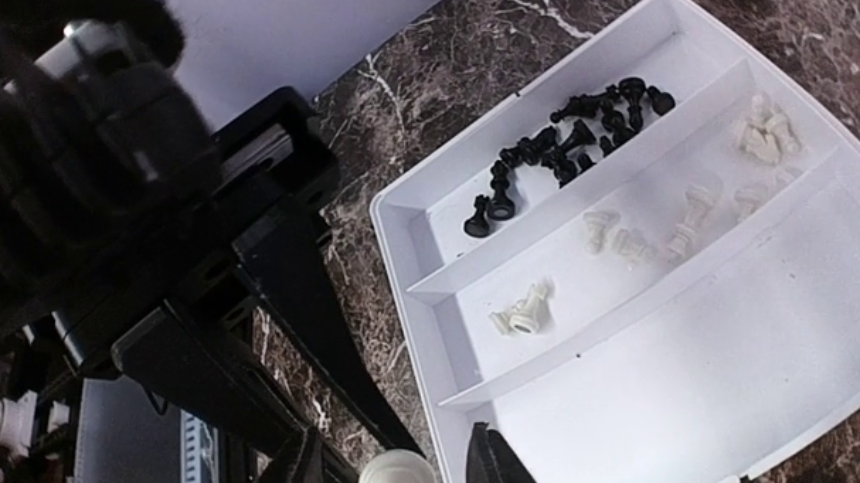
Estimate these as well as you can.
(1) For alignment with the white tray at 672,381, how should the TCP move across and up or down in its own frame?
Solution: Right by 14.1 cm; down by 8.3 cm
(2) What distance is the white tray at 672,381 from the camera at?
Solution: 20.9 cm
